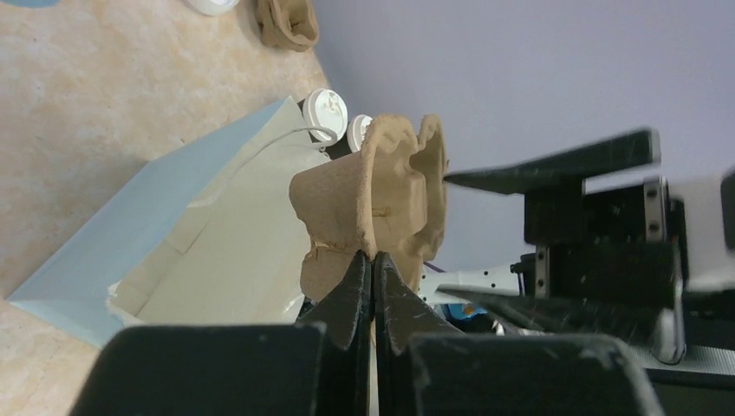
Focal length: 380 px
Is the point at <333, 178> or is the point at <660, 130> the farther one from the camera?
the point at <660, 130>
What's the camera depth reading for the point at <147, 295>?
18.2 inches
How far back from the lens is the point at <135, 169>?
18.6 inches
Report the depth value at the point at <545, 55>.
26.3 inches
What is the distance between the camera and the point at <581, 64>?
25.7 inches
